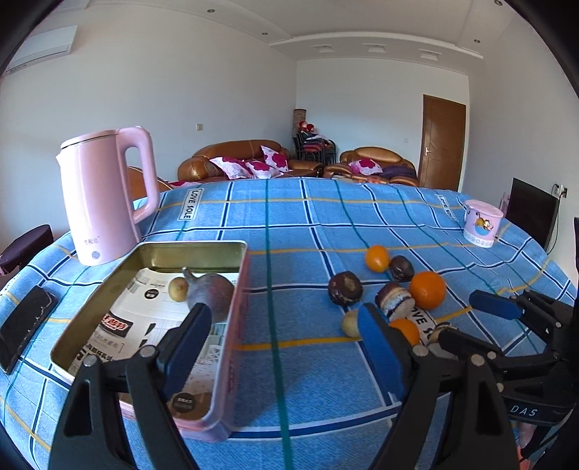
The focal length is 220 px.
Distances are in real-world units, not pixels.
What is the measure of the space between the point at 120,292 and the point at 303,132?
4.24m

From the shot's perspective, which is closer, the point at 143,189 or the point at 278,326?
the point at 278,326

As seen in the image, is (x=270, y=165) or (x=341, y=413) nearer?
(x=341, y=413)

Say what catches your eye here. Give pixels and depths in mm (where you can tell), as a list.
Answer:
- dark purple fruit [214, 294]: 177 mm
- small yellow-brown fruit [178, 289]: 211 mm
- pink tin tray [188, 247]: 252 mm
- black phone [22, 325]
- pink kettle [105, 203]: 262 mm

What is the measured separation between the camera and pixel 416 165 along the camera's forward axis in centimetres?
341.5

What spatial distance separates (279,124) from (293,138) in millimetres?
417

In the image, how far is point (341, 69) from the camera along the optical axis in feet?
10.58

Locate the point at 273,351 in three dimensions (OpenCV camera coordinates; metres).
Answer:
(-0.009, 0.088, 0.173)

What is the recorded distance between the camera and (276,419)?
118 millimetres

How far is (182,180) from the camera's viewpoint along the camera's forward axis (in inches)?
88.08

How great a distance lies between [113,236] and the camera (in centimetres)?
28.4

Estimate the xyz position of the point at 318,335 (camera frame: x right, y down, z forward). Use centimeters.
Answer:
(3.2, 7.9, 18.6)

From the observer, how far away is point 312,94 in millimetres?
3741

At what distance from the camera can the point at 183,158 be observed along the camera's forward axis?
2.31 meters

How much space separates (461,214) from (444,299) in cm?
39.0

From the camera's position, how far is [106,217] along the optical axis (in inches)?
10.61

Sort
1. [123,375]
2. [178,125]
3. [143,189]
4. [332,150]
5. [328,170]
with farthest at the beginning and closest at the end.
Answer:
[332,150] > [328,170] > [178,125] > [143,189] > [123,375]

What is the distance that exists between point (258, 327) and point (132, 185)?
1139 millimetres
